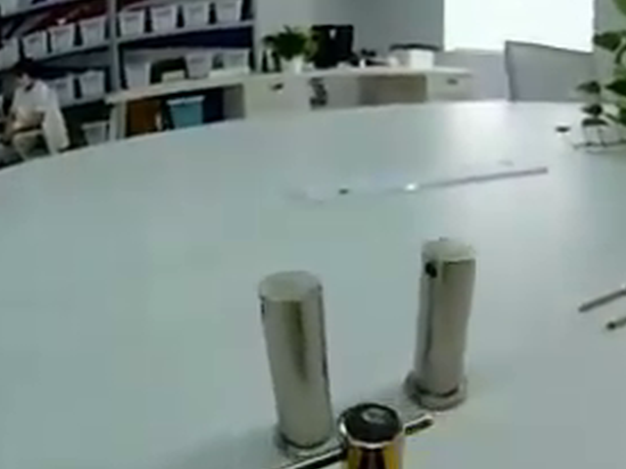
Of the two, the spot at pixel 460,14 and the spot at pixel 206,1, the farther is the spot at pixel 206,1.
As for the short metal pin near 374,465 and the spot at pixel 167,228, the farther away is the spot at pixel 167,228.
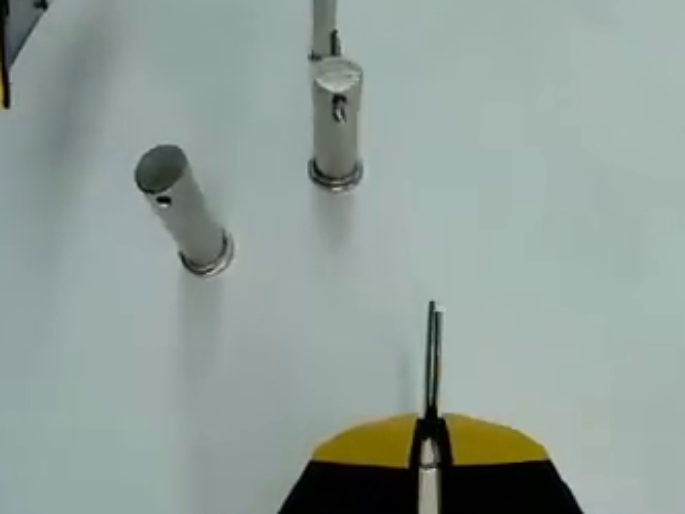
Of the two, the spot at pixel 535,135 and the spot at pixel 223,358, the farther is the spot at pixel 535,135.
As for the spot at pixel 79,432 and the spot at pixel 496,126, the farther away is the spot at pixel 496,126.
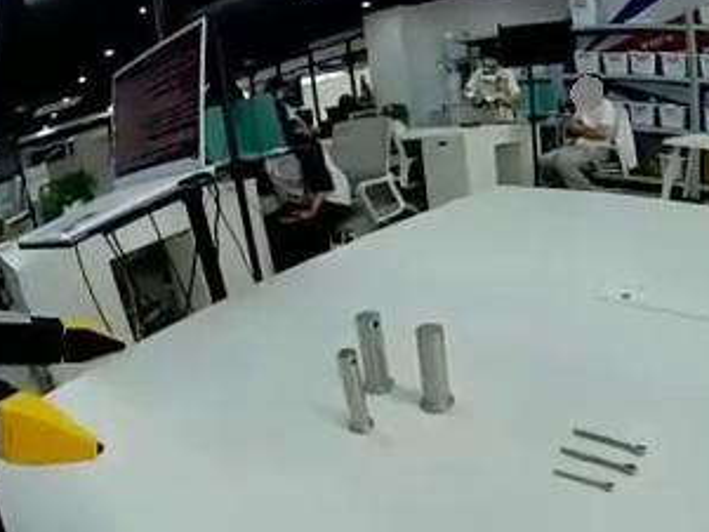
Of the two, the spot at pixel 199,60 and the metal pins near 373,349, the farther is the spot at pixel 199,60.
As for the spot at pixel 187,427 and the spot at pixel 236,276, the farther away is the spot at pixel 236,276.
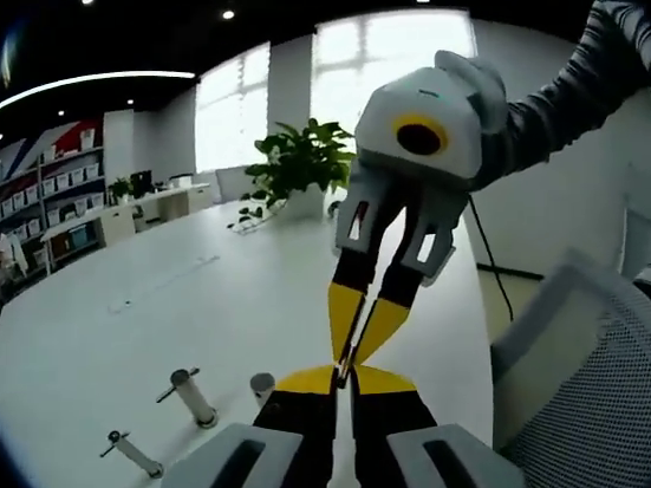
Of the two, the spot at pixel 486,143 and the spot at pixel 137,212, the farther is the spot at pixel 137,212.
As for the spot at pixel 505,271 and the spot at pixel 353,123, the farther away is the spot at pixel 353,123.
